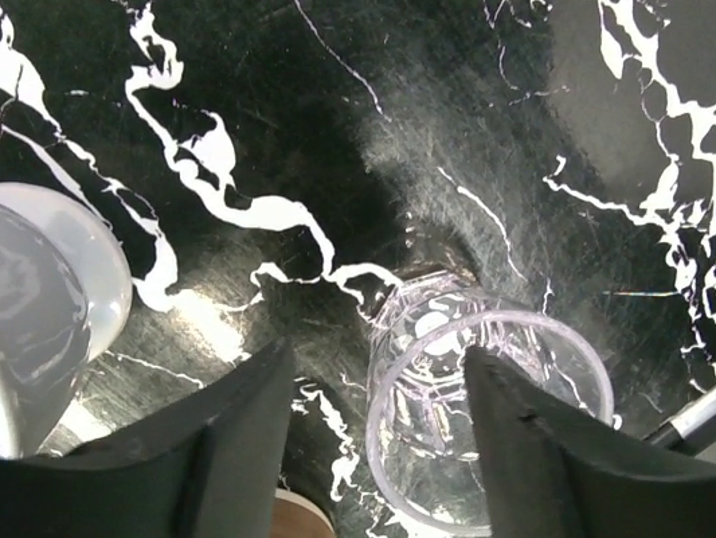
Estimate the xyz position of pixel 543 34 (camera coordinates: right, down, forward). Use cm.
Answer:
(6.2, -7.8, 17.4)

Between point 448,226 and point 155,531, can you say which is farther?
point 448,226

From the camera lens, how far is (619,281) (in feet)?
0.647

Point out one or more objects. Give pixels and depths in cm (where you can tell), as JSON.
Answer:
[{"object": "pale mug", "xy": [22, 301], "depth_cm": 11.0}, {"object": "clear glass", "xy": [425, 409]}]

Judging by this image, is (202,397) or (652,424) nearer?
(202,397)

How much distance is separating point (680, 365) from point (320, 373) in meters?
0.149

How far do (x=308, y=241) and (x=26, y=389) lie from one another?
4.00 inches

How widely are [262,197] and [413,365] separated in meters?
0.083

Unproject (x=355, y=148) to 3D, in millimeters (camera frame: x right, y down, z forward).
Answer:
(-1, -40, 179)

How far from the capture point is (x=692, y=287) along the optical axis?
20.0 centimetres

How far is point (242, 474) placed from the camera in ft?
0.322

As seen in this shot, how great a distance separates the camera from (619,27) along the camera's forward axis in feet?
0.575

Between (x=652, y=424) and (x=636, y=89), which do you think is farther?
(x=652, y=424)

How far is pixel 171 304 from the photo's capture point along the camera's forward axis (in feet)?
0.613

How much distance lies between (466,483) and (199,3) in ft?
0.657

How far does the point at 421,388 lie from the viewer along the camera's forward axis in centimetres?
20.1

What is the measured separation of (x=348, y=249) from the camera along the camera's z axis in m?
0.187

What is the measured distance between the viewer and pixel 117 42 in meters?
0.166
